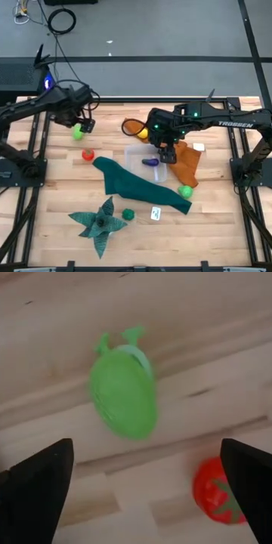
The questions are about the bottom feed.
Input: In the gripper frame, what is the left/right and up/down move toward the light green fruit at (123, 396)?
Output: 1.2 centimetres to the left, 0.4 centimetres up
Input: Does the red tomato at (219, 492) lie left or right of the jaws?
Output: Right
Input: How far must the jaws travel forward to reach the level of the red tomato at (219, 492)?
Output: Approx. 5.7 centimetres
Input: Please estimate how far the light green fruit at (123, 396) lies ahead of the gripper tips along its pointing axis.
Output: Approx. 7.3 centimetres
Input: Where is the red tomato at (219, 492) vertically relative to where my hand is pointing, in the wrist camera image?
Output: 6.6 centimetres down
